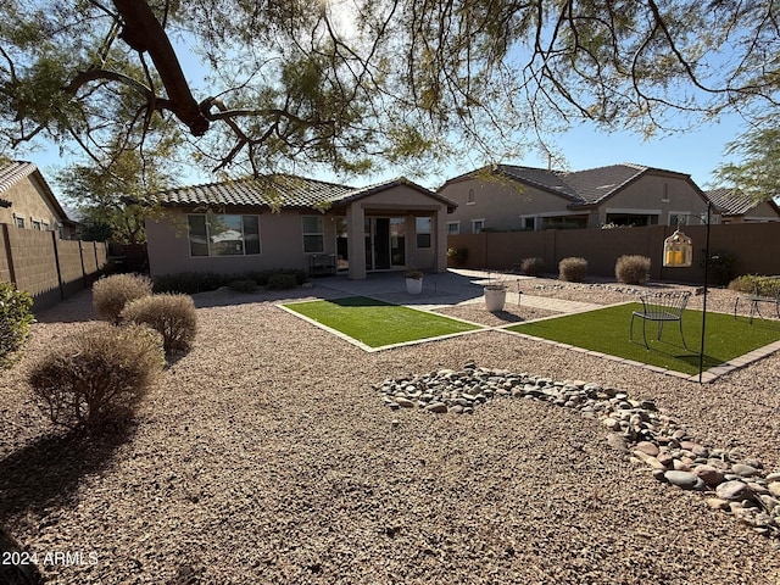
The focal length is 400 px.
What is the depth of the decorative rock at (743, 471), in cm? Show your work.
Endpoints: (731, 467), (758, 474)
Physical size: about 22.0 cm
Apparent size = sqrt((758 - 731)^2 + (474 - 467)^2) = 28 px
Depth = focal length * physical size / apparent size = 400 * 22.0 / 28 = 314.3 cm
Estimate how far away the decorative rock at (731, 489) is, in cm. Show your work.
Endpoints: (715, 490), (749, 490)
Physical size: about 23.8 cm
Apparent size = 749 - 715 = 34 px
Depth = focal length * physical size / apparent size = 400 * 23.8 / 34 = 280.0 cm
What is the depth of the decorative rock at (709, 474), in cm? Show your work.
Endpoints: (699, 465), (717, 485)
Physical size: about 20.5 cm
Apparent size = sqrt((717 - 699)^2 + (485 - 465)^2) = 27 px
Depth = focal length * physical size / apparent size = 400 * 20.5 / 27 = 303.7 cm
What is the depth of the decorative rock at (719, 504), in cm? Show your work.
Endpoints: (706, 502), (729, 505)
Physical size: about 16.4 cm
Apparent size = sqrt((729 - 706)^2 + (505 - 502)^2) = 23 px
Depth = focal length * physical size / apparent size = 400 * 16.4 / 23 = 285.2 cm
